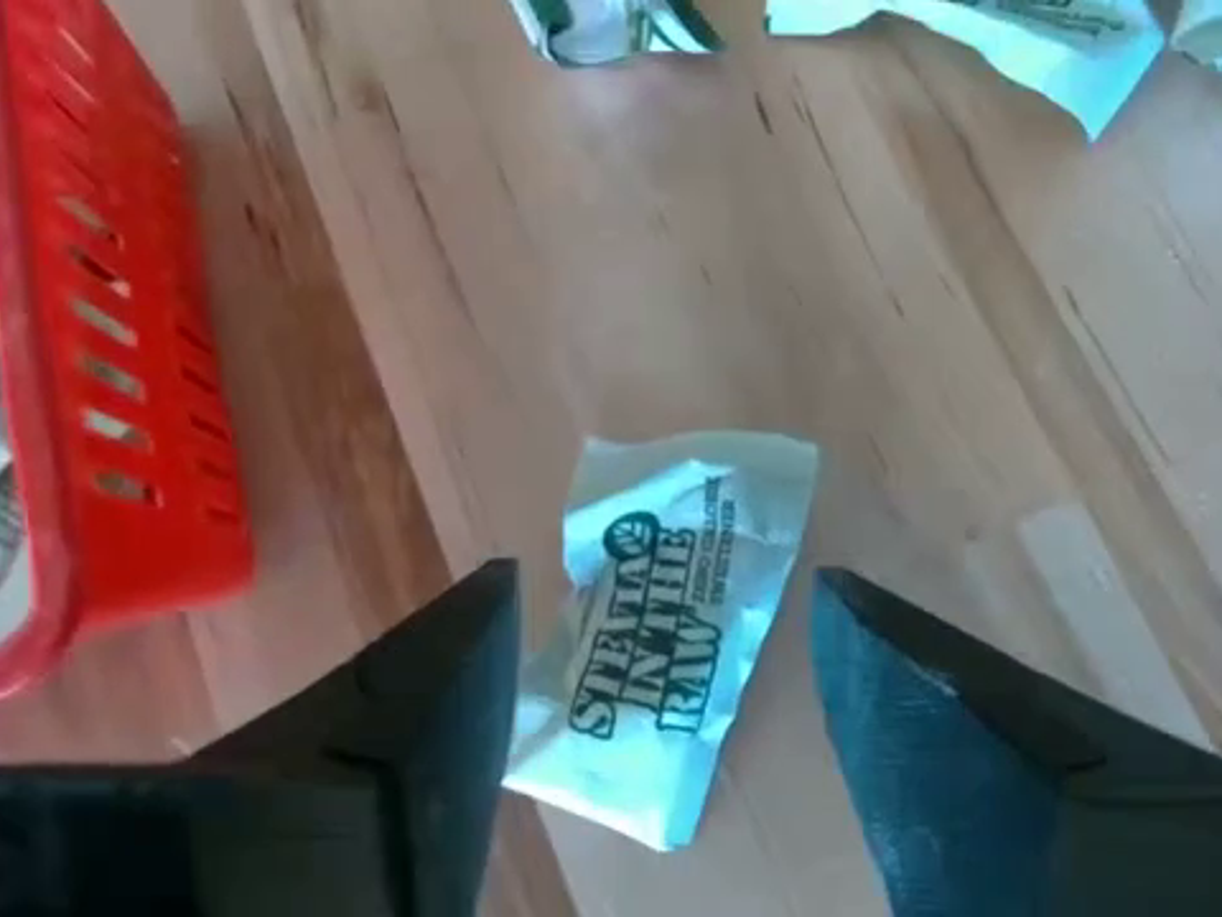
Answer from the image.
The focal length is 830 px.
Which way across the photo must the white sachet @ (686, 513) be dragged so that it reaches the small red basket @ (143, 546)? Answer right or left.
left
width of the white sachet more than 1 cm? (yes/no)
yes
